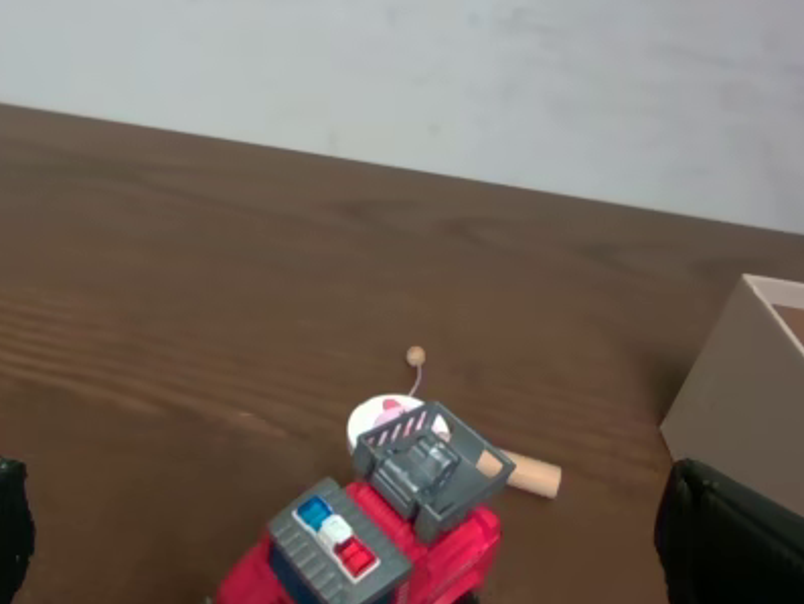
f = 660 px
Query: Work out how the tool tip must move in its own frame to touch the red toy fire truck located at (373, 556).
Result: right: 0.5 inches, down: 3.6 inches and forward: 2.6 inches
